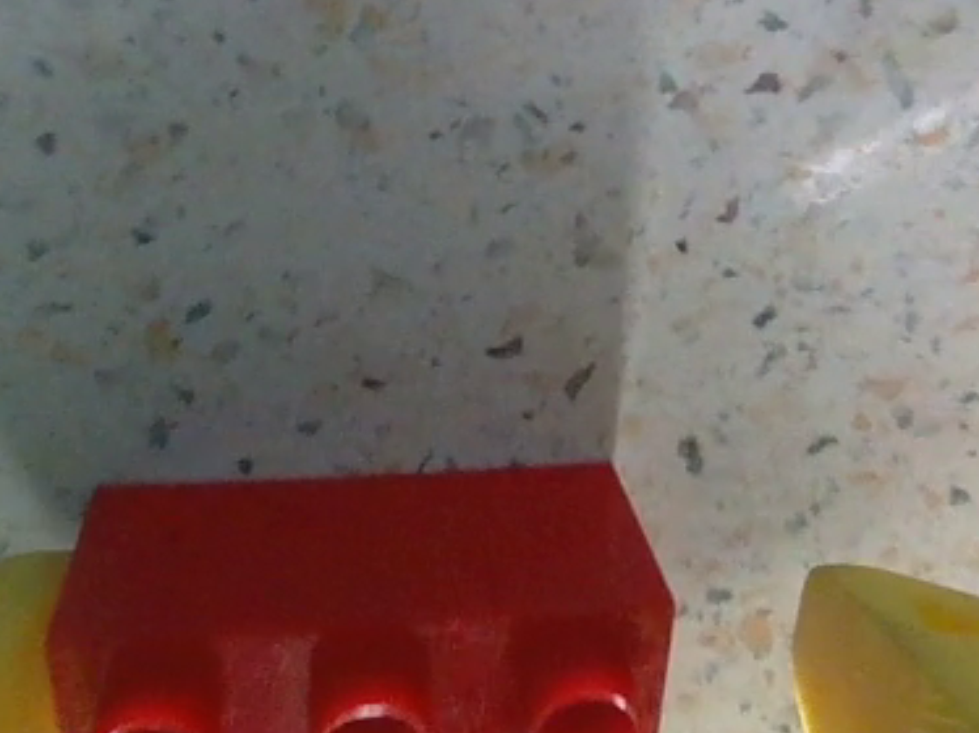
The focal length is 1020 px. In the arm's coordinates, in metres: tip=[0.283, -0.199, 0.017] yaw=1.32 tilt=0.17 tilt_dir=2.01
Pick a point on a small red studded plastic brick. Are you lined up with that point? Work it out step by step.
Small red studded plastic brick: at (393, 674)
Spot straight below the gripper: (445, 616)
Offset right in the image ≈ -0.006 m
Offset up in the image ≈ 0.008 m (measured parallel to the ground, though from here the point appears below the landing spot)
Image right, in the arm's axes = (cos(yaw), sin(yaw)) = (cos(1.32), sin(1.32)) = (0.248, 0.969)
Image up, in the arm's axes = (-sin(yaw), cos(yaw)) = (-0.969, 0.248)
Move = offset right × image right + offset up × image up = -0.006 × (0.248, 0.969) + 0.008 × (-0.969, 0.248) = (-0.009, -0.004) m
Goal = tip + move = (0.283, -0.199) + (-0.009, -0.004) = (0.274, -0.203) m
Distance to move = √((-0.009)² + (-0.004)²) = 0.010 m
Lined up (within 0.02 m)? 0.010 < 0.02, so yes
